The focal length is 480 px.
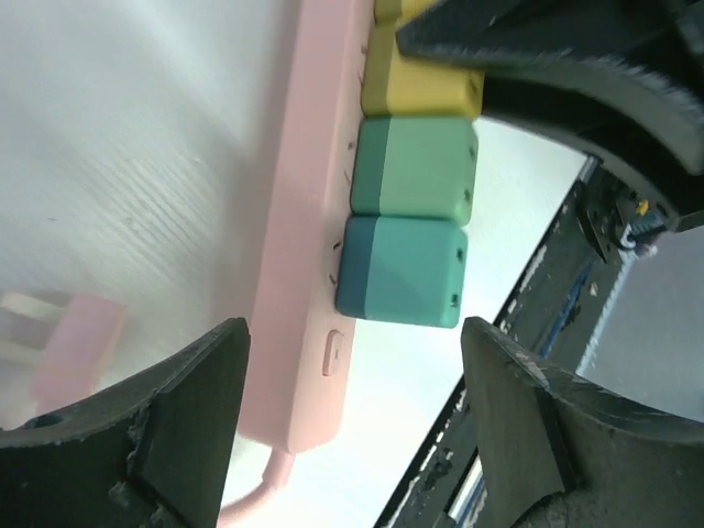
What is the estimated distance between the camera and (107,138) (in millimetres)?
176

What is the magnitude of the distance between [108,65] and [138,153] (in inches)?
1.28

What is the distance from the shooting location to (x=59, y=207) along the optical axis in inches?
6.62

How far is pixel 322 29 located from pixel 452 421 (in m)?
0.240

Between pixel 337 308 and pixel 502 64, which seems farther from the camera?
pixel 337 308

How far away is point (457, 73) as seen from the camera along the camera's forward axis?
0.179 metres

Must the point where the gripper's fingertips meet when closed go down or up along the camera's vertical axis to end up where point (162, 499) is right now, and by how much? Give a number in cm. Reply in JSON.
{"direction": "down", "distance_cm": 2.2}

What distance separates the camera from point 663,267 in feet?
1.716

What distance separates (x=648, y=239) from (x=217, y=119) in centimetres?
45.1

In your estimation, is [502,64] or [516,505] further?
[502,64]

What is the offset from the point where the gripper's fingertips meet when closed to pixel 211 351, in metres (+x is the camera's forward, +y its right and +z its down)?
(-0.038, -0.033, 0.001)

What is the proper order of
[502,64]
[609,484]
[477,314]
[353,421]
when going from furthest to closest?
[477,314]
[353,421]
[502,64]
[609,484]

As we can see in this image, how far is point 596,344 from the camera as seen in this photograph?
42.3 cm

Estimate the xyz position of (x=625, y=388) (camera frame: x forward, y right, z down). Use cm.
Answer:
(46.7, 27.4, 12.5)

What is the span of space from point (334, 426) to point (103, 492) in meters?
0.144

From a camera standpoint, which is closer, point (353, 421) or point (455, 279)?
point (455, 279)

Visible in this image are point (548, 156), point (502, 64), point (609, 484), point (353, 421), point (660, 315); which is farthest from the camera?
point (660, 315)

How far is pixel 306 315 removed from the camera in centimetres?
17.6

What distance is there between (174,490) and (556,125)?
173 mm

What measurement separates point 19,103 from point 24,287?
0.202ft

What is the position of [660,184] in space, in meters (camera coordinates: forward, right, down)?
(0.161, 0.107, -0.028)

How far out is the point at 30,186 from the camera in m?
0.162

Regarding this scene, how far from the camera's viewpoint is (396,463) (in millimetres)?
277

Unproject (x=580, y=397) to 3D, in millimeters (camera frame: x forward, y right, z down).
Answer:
(83, 41, 24)

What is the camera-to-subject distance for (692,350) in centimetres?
59.5

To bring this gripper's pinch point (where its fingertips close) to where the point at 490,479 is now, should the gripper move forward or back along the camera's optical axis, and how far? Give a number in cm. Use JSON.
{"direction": "back", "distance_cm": 3.4}

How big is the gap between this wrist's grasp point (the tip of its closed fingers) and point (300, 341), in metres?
0.034
